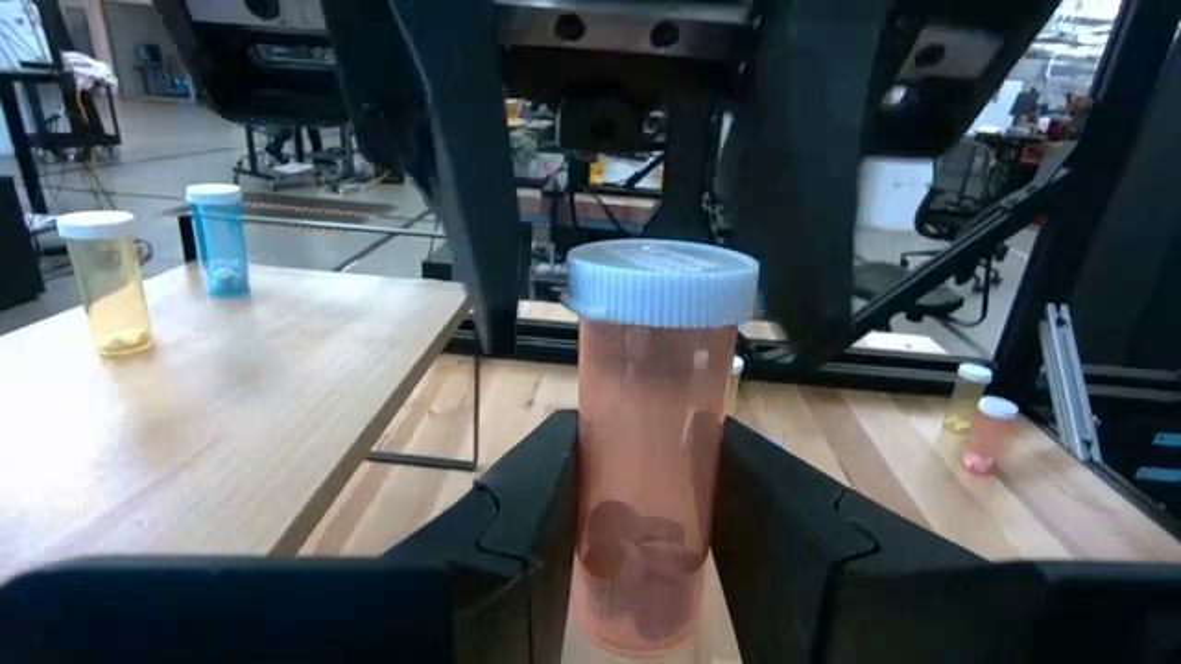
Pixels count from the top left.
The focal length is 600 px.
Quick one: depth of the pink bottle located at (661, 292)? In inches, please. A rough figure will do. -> It's about 3 in away.
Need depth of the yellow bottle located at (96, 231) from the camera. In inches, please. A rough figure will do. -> About 10 in from the camera.
